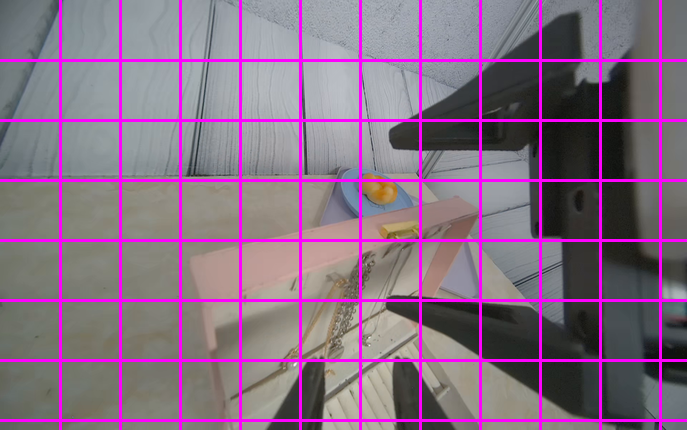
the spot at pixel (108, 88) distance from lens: 307 millimeters
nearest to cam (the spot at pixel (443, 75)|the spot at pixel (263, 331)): the spot at pixel (263, 331)
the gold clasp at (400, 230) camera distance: 155 millimeters
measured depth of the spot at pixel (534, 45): 83 millimeters
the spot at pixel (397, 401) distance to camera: 87 millimeters
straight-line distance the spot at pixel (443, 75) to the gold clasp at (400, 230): 623 millimeters
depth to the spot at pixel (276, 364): 176 millimeters
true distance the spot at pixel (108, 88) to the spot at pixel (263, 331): 379 millimeters
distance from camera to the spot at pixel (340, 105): 499 millimeters
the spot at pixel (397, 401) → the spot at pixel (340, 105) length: 508 millimeters
